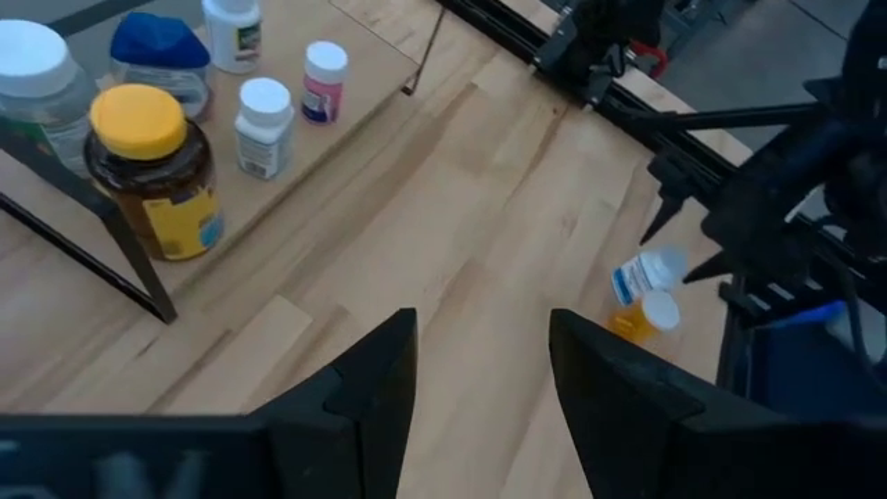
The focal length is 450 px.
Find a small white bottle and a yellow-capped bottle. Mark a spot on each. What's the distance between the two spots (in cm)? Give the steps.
Small white bottle: at (264, 124), depth ≈ 36.9 cm
Yellow-capped bottle: at (146, 151), depth ≈ 26.4 cm
Offset in the image plane ≈ 5.4 cm
Depth offset = 36.9 - 26.4 = 10.5 cm
Straight-line distance = √(offset in the image plane² + depth offset²) = √(5.4² + 10.5²) = 11.8 cm
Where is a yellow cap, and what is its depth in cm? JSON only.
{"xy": [136, 115], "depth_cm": 26.3}
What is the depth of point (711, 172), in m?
0.742
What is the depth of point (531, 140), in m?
0.644
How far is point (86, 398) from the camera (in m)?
0.337
